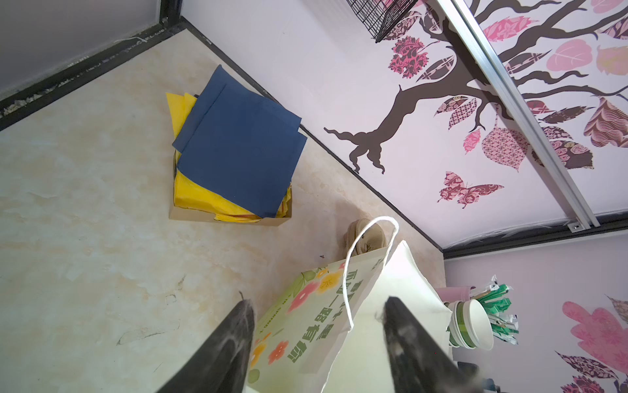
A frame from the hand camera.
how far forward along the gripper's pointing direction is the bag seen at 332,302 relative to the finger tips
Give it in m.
The along-axis distance from the fingertips to the bag seen at 332,302 works out to 0.128 m.

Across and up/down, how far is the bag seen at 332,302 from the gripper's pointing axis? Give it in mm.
The in-plane displacement from the gripper axis to the bag seen at 332,302 amounts to 22 mm right and 161 mm down.

